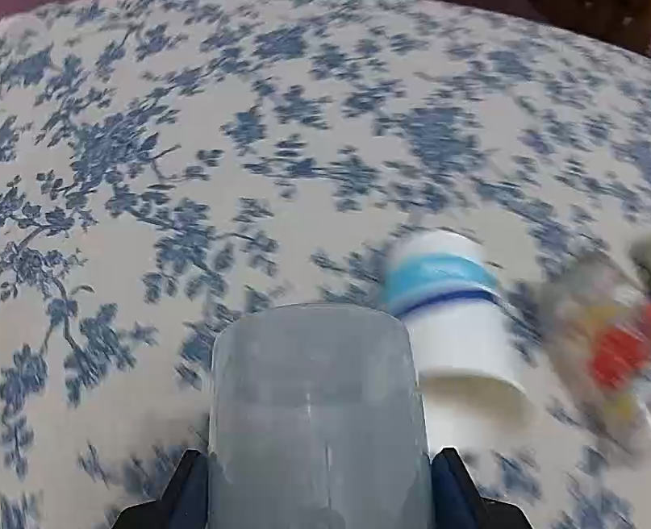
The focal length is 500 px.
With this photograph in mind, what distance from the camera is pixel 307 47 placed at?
1.384 ft

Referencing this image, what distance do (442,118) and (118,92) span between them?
256 mm

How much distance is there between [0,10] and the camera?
72.1 cm

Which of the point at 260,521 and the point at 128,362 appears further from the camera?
the point at 128,362

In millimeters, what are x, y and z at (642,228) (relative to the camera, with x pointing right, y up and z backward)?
(252, 37, -339)

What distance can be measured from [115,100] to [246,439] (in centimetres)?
33.6

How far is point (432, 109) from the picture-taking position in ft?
1.257

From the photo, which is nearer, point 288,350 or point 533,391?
point 288,350

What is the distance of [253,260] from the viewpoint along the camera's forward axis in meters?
0.268

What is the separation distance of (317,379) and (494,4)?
3.356 feet

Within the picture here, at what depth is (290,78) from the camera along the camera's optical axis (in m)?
0.385

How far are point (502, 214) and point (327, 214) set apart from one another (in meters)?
0.118

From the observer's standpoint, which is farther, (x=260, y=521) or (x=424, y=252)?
(x=424, y=252)

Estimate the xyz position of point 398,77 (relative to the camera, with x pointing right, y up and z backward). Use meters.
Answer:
(0.063, 0.164, -0.408)

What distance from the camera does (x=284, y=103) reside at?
36.0 cm

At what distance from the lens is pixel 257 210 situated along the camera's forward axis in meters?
0.291

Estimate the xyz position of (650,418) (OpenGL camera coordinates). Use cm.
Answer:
(15.3, -6.6, -18.8)

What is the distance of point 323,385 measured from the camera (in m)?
0.101

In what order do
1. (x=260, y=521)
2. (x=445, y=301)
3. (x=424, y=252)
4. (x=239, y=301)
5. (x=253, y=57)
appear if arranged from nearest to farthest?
(x=260, y=521)
(x=445, y=301)
(x=424, y=252)
(x=239, y=301)
(x=253, y=57)

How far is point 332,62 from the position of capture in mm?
409

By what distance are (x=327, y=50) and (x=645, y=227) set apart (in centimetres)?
31.0

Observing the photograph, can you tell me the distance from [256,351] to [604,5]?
37.64 inches

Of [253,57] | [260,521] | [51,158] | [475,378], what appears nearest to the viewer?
[260,521]
